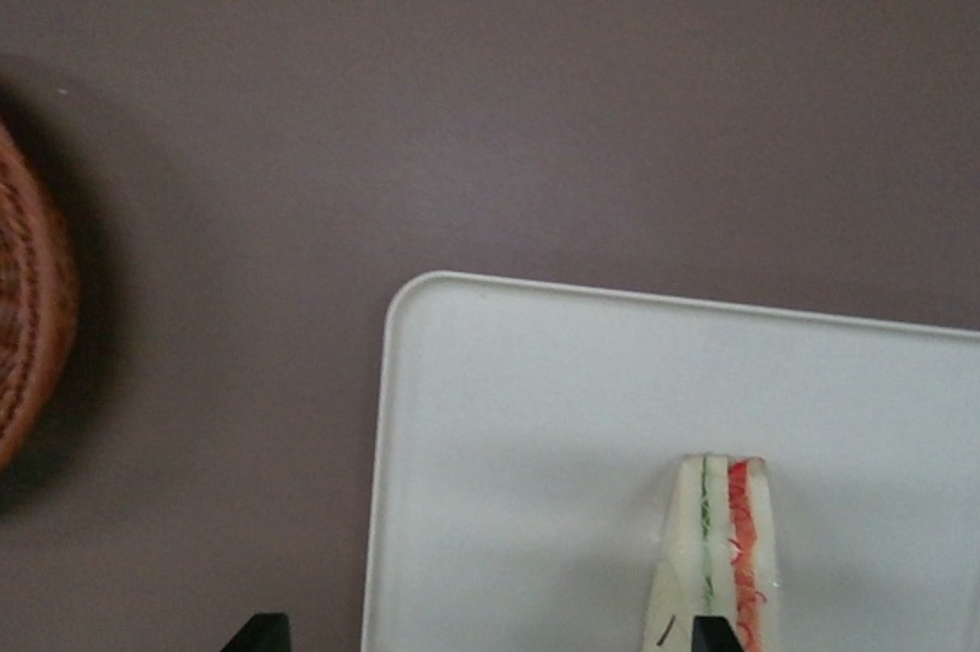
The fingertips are 9.6 inches off the table.
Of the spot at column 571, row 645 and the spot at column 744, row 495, the spot at column 744, row 495 is higher.
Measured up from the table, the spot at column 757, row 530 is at 1.6 inches.
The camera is 15.7 inches above the table.
